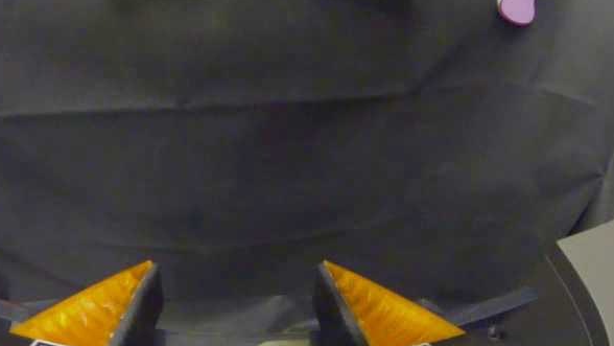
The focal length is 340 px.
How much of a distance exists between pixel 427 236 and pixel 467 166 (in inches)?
7.76

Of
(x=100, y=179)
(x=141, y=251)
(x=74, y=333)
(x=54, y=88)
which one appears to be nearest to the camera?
(x=74, y=333)

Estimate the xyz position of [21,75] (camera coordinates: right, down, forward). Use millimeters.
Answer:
(-338, -127, 278)

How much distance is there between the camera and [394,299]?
0.125m

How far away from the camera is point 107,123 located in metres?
0.357

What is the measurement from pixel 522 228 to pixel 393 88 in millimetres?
700

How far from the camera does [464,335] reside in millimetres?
86

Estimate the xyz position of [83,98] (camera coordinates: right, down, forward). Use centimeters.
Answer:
(-26.4, -9.7, 32.6)

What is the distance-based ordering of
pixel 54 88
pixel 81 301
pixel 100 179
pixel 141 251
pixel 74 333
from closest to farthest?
pixel 74 333
pixel 81 301
pixel 54 88
pixel 100 179
pixel 141 251

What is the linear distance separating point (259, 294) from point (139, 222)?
1.096 feet

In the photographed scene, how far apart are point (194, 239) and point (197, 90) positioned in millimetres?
300

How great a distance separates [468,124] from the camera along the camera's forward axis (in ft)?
1.690

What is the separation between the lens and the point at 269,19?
0.327 metres

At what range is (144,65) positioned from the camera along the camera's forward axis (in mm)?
323

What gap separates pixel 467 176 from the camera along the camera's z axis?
59.5 cm

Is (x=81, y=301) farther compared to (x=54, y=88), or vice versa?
(x=54, y=88)

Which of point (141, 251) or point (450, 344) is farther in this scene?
point (141, 251)

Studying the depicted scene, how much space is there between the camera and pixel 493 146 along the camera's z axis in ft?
1.864

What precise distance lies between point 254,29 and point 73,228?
0.466m

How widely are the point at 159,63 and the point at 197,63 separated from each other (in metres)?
0.044

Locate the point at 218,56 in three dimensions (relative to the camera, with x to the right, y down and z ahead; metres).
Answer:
(-0.094, -0.146, 0.341)

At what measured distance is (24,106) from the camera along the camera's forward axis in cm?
30.5

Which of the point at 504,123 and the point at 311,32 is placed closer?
the point at 311,32
